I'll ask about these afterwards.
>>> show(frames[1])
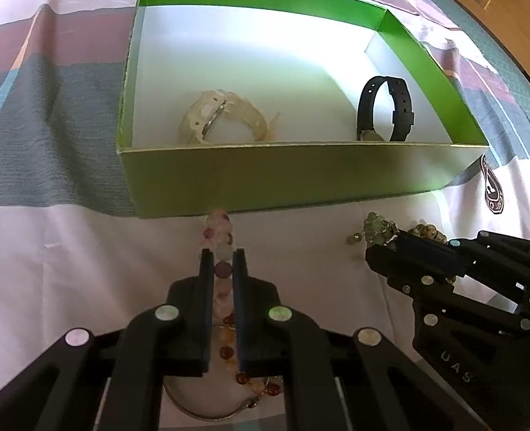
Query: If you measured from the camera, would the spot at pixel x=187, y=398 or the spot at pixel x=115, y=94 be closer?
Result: The spot at pixel x=187, y=398
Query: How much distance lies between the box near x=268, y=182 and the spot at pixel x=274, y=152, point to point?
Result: Roughly 1.1 inches
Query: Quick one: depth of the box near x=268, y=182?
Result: Roughly 6.1 inches
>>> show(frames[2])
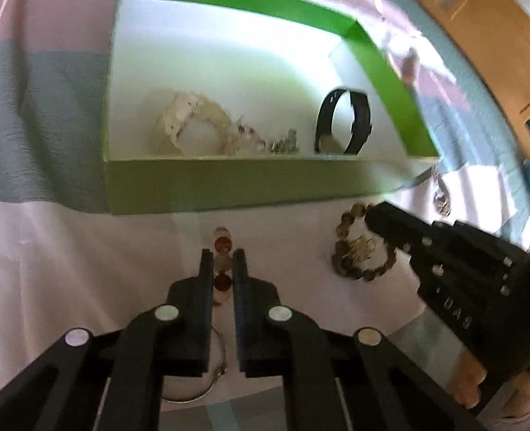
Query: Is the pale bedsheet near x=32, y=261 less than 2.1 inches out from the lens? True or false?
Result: False
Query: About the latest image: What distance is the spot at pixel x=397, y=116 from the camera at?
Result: Roughly 10.7 inches
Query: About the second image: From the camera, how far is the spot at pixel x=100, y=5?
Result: Roughly 8.6 inches
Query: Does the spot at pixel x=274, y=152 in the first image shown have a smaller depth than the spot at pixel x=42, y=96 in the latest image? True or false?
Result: True
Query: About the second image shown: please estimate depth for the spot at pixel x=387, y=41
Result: Roughly 19.6 inches
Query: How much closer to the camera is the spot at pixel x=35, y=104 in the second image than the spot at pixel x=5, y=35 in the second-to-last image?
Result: 1.3 inches
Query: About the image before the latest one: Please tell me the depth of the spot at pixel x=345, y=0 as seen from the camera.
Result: Roughly 9.5 inches
